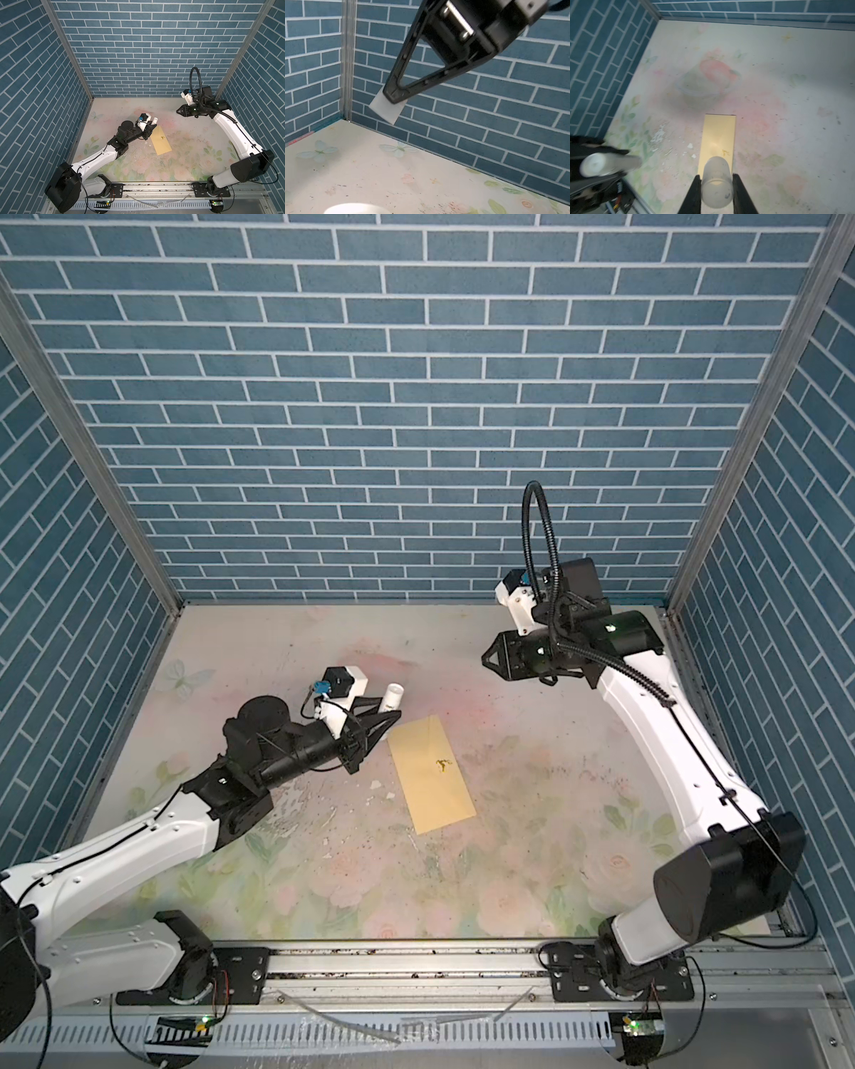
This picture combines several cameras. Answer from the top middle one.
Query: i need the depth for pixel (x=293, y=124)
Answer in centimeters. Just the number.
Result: 61.7
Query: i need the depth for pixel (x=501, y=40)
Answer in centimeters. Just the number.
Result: 19.4
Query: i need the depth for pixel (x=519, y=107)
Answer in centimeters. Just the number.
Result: 66.9
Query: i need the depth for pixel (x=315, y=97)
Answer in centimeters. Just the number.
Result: 68.7
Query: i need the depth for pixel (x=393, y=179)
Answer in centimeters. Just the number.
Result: 54.9
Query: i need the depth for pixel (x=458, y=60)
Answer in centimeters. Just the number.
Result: 19.8
